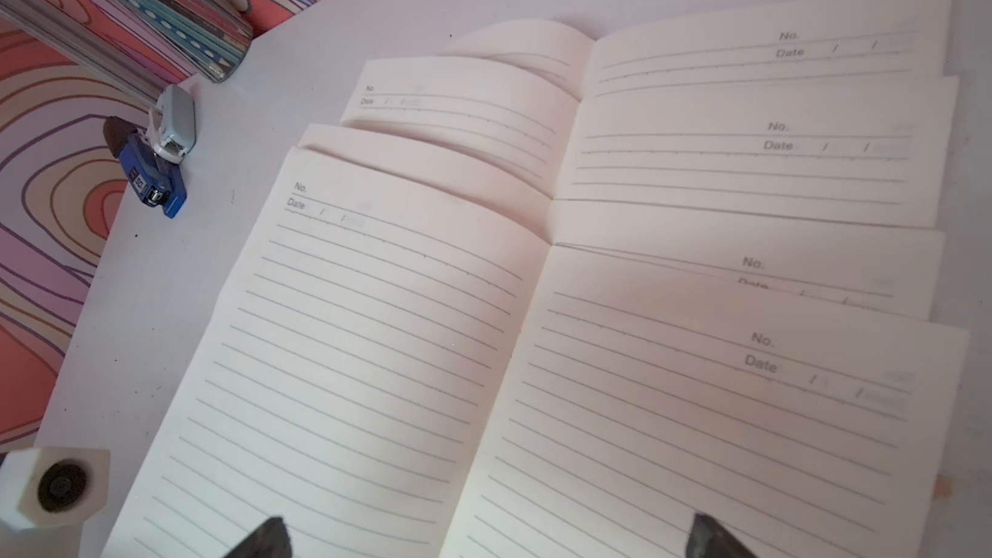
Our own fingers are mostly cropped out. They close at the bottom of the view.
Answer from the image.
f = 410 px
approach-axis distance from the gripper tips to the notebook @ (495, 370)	0.107 m
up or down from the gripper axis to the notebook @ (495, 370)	Down
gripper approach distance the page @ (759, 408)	0.058 m
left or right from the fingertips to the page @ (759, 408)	Right
